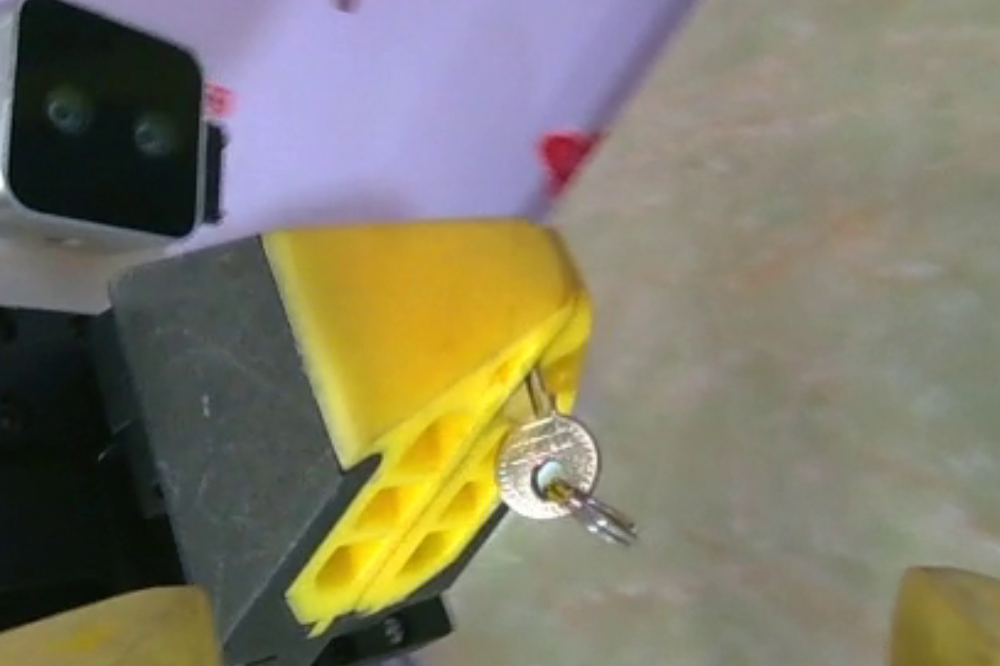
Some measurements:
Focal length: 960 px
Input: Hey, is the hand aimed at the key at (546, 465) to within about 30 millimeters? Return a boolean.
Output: True
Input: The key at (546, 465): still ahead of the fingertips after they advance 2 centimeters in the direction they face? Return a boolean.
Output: True
